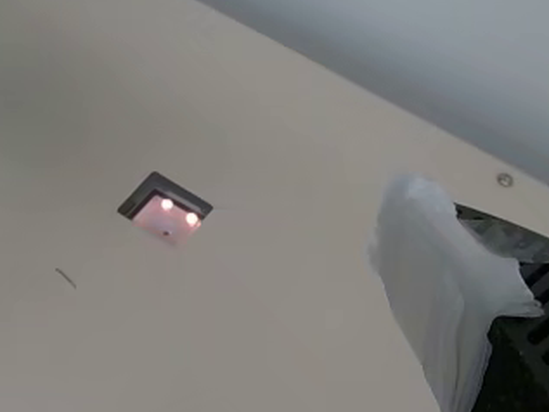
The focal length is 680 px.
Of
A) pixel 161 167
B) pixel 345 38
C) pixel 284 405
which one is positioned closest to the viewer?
pixel 284 405

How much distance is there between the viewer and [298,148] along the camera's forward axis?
23.78 inches

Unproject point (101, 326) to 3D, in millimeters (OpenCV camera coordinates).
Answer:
(-126, 88, 485)

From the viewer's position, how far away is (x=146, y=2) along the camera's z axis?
26.79 inches

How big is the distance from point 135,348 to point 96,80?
0.863 feet

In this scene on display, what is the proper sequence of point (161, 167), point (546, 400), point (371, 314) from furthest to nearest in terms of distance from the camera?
point (161, 167) → point (371, 314) → point (546, 400)

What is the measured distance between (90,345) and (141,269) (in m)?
0.071

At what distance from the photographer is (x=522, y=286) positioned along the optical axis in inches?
3.59

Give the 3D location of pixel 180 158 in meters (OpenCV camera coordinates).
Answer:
(-0.081, -0.040, 0.579)

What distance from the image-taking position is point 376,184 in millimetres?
595

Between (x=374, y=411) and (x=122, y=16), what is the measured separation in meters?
0.438

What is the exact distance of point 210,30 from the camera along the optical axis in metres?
0.671

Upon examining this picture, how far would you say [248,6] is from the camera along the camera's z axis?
0.713m

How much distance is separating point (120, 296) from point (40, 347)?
2.67 inches

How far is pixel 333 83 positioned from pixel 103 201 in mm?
249

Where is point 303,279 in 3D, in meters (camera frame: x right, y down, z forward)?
(0.022, 0.058, 0.533)

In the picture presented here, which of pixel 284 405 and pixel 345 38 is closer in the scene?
pixel 284 405

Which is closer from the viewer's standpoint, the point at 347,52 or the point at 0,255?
the point at 0,255

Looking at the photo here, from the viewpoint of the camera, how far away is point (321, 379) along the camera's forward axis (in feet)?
1.604

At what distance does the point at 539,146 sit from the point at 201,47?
32.9 cm

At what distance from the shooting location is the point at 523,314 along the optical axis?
8.8 cm

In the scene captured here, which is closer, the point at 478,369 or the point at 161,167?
the point at 478,369

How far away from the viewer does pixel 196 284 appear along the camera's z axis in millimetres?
516
